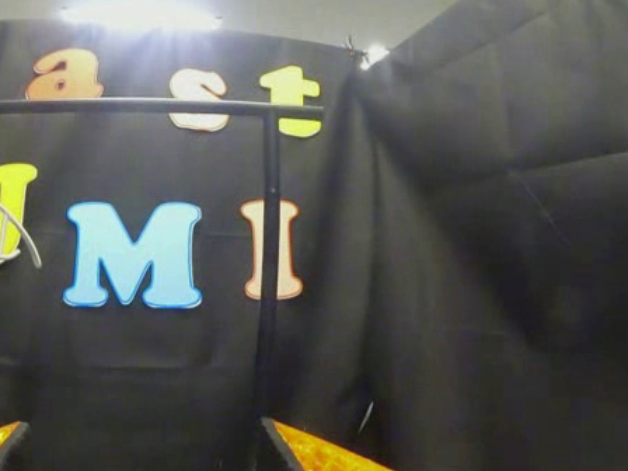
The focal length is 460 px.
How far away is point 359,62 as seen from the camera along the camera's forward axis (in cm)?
141.6

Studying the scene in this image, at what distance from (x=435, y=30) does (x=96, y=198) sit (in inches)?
40.41

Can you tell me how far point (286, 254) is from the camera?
1199mm

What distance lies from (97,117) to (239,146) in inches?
16.00

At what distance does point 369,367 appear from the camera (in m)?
1.174

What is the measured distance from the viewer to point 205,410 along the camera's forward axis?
3.418 feet

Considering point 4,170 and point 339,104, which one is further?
point 339,104

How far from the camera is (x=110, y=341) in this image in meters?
0.968

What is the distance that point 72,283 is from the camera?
95.5 centimetres

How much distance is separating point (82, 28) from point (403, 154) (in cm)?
103.8

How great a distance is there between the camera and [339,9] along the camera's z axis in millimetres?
2636

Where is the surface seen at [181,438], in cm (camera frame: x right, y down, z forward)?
(-29.7, 58.8, 100.0)

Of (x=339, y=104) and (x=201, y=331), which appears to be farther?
(x=339, y=104)

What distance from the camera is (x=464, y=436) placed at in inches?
34.01

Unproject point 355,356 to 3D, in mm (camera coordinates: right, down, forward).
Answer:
(131, 368, 1200)

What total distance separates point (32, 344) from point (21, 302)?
122 mm

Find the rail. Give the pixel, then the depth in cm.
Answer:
[89,107], 40.5 cm

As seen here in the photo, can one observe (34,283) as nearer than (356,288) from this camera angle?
Yes
